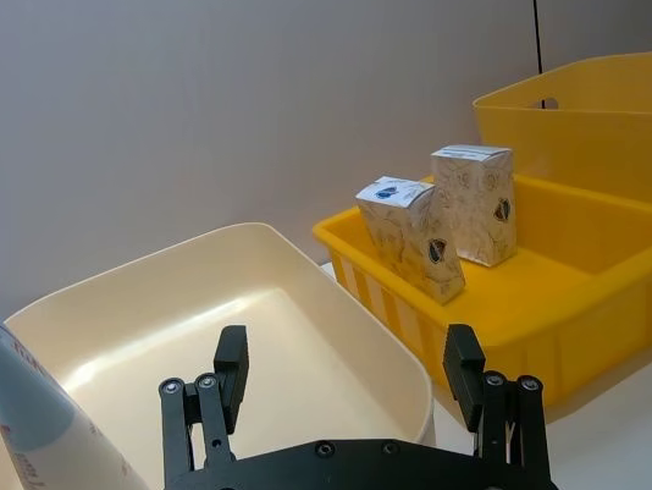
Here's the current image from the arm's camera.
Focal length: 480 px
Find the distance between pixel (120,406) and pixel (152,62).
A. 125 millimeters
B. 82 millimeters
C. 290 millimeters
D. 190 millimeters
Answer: C
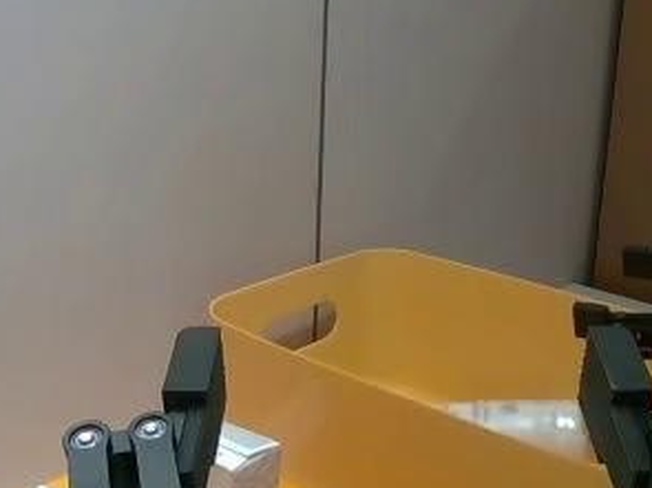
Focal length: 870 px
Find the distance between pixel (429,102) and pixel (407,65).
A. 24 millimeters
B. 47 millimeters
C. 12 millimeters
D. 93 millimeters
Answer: B
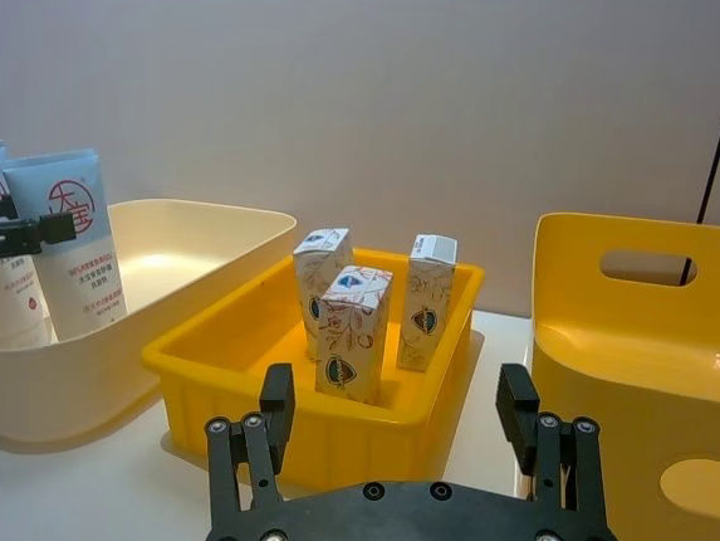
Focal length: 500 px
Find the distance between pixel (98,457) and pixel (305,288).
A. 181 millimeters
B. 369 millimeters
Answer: A
